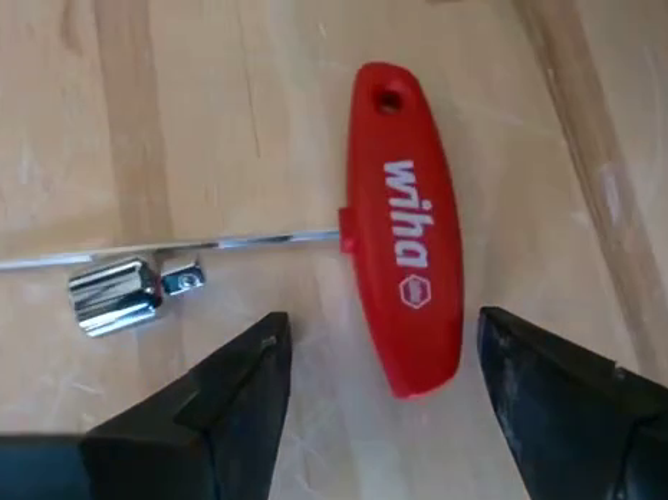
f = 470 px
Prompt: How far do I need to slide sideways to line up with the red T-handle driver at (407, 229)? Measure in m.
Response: 0.004 right

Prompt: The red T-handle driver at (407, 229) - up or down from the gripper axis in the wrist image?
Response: up

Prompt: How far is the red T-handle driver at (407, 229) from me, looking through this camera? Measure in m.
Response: 0.098

